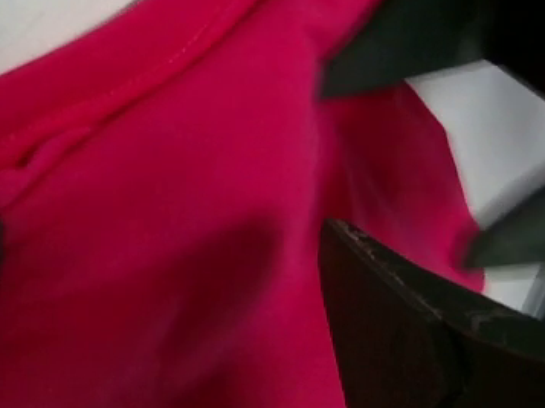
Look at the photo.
How far into the scene is the spot at x=443, y=132, counting from the camera? Reply in plain English.
Answer: The spot at x=443, y=132 has a depth from the camera of 244 mm.
In terms of depth, which comes first from the camera: the spot at x=431, y=245 or the spot at x=153, y=5? Reply in plain English.
Answer: For the spot at x=431, y=245 versus the spot at x=153, y=5, closer to the camera is the spot at x=153, y=5.
Tell me how far into the scene the spot at x=298, y=31 sits, measured from the camera. Reply in plain English.
Answer: The estimated depth of the spot at x=298, y=31 from the camera is 195 mm.
Tell me if the spot at x=22, y=375 is farther away than the spot at x=284, y=202. True or false?
Answer: false
depth from camera for the spot at x=344, y=332
Reply in plain English.
Answer: Looking through the camera, the spot at x=344, y=332 is about 131 mm away.
